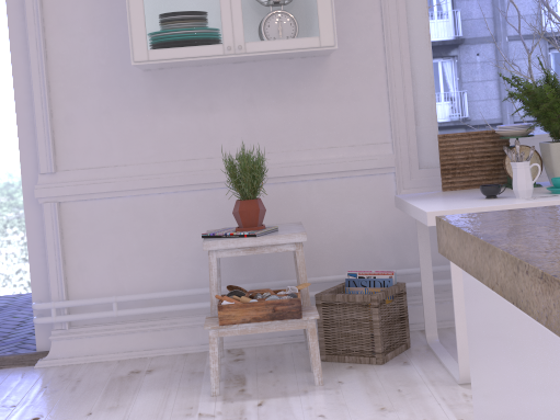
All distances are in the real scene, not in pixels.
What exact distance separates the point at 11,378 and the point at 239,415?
125cm

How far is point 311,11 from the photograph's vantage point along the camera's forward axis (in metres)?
3.83

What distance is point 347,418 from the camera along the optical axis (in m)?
3.18

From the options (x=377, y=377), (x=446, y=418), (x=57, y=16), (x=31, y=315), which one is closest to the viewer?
(x=446, y=418)

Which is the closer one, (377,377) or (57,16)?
(377,377)

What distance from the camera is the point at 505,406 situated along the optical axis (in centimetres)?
92

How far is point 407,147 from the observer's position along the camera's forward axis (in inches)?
168

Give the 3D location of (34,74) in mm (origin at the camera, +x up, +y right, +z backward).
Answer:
(587, -1057, -4188)

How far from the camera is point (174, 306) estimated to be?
4253mm

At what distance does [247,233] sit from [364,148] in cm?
82

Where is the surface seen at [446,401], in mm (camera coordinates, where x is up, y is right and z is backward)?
(-629, 550, -3248)

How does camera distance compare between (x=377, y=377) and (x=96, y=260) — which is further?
(x=96, y=260)

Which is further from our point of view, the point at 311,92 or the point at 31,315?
the point at 31,315

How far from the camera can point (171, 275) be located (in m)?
4.30

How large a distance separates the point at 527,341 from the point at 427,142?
11.7ft

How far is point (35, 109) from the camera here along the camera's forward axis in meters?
4.20

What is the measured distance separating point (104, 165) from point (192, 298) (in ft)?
2.29

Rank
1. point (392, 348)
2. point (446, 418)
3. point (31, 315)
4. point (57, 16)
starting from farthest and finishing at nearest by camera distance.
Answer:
point (31, 315) > point (57, 16) > point (392, 348) > point (446, 418)

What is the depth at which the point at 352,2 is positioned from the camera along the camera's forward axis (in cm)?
422

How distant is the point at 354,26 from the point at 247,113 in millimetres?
609

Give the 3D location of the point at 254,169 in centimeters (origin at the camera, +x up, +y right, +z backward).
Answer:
(16, -10, -377)

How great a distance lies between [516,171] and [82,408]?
1.77m

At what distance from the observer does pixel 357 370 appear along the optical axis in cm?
374
